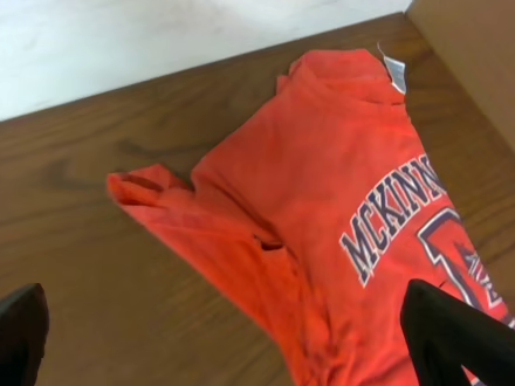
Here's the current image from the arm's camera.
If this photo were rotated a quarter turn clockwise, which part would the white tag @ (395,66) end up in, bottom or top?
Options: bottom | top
bottom
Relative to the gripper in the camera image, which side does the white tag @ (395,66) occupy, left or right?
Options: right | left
right
